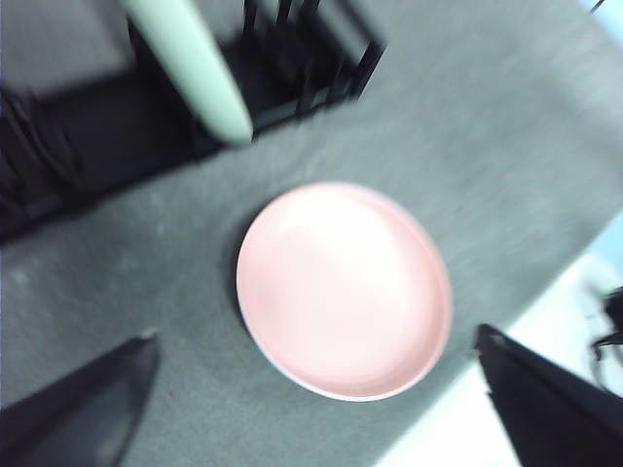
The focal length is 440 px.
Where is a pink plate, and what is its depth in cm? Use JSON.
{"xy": [343, 288], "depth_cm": 42.2}
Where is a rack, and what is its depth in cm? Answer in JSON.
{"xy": [98, 135], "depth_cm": 41.6}
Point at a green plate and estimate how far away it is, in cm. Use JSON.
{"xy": [194, 63], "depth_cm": 28.6}
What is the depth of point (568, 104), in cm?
64.4
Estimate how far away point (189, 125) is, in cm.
39.4
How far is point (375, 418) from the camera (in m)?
0.39
